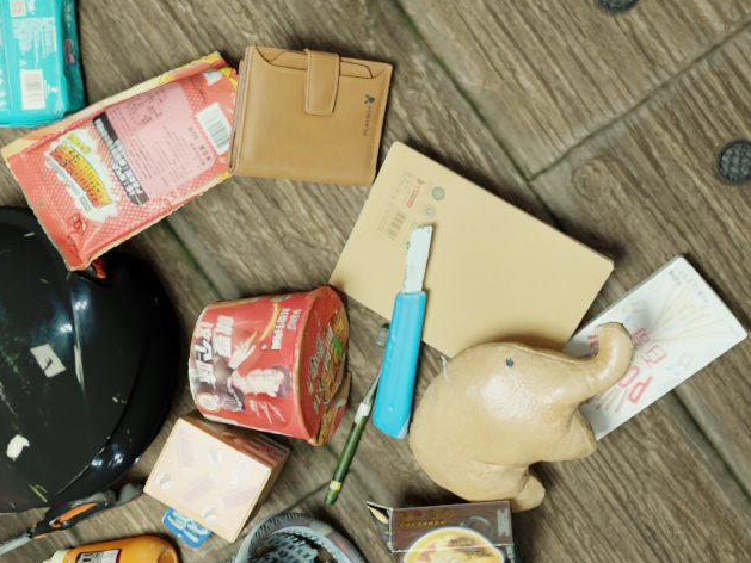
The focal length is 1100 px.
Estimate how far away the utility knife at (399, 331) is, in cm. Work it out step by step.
Opposite edges: (425, 225), (387, 435)
True span across the line of sight: about 18.7 cm
Apparent span = sqrt((425 - 387)^2 + (435 - 225)^2) = 213 px
Distance from the camera = focal length * true span / apparent span = 1100 * 18.7 / 213 = 96.6 cm
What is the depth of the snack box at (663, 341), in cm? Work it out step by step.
Opposite edges: (580, 409), (727, 306)
True span across the line of sight: about 15.0 cm
Apparent span = sqrt((727 - 580)^2 + (409 - 306)^2) = 179 px
Distance from the camera = focal length * true span / apparent span = 1100 * 15.0 / 179 = 92.2 cm
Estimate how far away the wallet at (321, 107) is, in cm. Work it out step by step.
Opposite edges: (234, 110), (384, 125)
True span across the line of sight: about 12.5 cm
Apparent span = sqrt((384 - 234)^2 + (125 - 110)^2) = 151 px
Distance from the camera = focal length * true span / apparent span = 1100 * 12.5 / 151 = 91.1 cm
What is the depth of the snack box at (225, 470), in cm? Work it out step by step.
Opposite edges: (165, 444), (265, 498)
True span across the line of sight: about 10.4 cm
Apparent span = sqrt((265 - 165)^2 + (498 - 444)^2) = 114 px
Distance from the camera = focal length * true span / apparent span = 1100 * 10.4 / 114 = 100.4 cm
